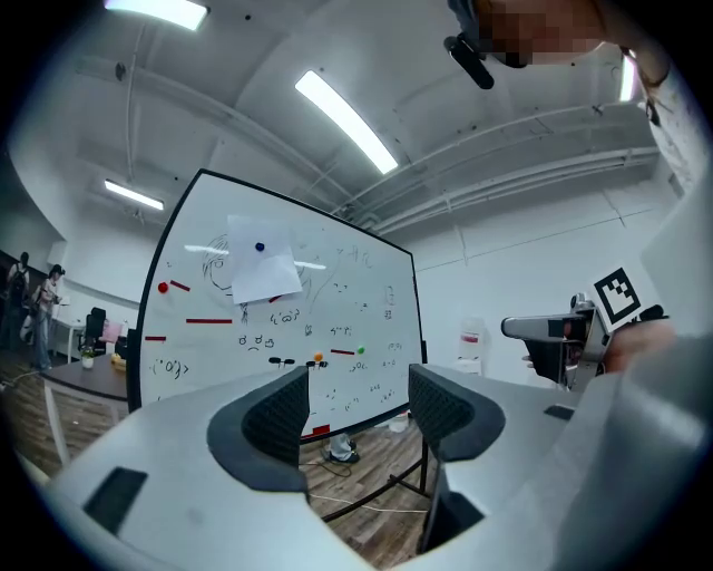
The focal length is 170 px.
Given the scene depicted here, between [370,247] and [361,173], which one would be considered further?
[361,173]

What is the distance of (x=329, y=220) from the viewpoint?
2.410ft

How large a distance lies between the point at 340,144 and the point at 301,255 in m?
2.14

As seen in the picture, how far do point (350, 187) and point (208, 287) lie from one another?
2.68 meters

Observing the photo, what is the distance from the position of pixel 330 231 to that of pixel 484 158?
2620 mm

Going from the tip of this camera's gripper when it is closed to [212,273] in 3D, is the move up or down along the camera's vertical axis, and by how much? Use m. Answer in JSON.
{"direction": "up", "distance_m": 0.085}

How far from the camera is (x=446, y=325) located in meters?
2.05

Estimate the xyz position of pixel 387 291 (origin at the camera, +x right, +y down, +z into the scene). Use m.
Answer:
(0.146, 0.036, 0.847)

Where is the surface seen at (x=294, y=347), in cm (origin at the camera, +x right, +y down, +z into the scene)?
(-20.5, 20.2, 50.3)

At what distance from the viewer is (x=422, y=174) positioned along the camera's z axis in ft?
7.44

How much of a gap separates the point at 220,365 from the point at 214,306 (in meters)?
0.17

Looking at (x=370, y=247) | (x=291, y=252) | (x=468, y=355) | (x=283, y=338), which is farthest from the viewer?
(x=468, y=355)

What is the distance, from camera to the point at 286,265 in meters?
0.56

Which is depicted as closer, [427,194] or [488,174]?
[488,174]

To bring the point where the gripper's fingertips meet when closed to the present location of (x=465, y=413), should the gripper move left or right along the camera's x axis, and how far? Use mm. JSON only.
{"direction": "right", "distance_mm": 32}

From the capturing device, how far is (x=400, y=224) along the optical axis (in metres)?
2.45

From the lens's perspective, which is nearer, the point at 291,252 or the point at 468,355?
the point at 291,252

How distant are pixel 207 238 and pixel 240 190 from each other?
229 mm

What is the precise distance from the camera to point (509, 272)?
5.447 feet

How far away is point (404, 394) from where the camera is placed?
735 millimetres

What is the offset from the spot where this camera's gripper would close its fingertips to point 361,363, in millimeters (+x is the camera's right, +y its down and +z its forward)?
(4, 262, 530)

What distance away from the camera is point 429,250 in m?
2.48

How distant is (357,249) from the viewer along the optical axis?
2.599ft

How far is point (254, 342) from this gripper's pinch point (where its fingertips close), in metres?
0.46

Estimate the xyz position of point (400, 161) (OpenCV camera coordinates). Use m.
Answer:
(0.610, -1.798, 2.087)

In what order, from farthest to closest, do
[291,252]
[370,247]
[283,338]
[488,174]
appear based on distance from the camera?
[488,174], [370,247], [291,252], [283,338]

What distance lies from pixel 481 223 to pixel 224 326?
9.333 feet
